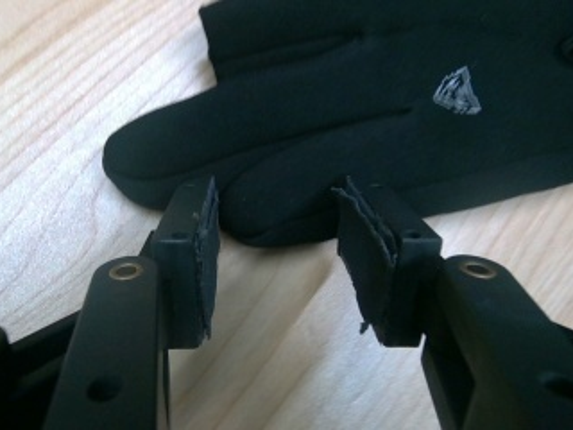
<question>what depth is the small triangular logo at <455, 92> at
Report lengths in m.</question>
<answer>0.121m.</answer>
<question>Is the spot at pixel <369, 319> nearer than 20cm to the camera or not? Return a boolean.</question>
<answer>True</answer>
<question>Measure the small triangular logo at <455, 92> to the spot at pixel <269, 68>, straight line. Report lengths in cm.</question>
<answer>5.7cm.</answer>
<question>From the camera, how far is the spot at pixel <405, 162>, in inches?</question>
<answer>4.3in.</answer>
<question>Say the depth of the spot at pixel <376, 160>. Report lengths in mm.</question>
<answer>104mm.</answer>
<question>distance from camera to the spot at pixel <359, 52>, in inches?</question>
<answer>4.6in.</answer>
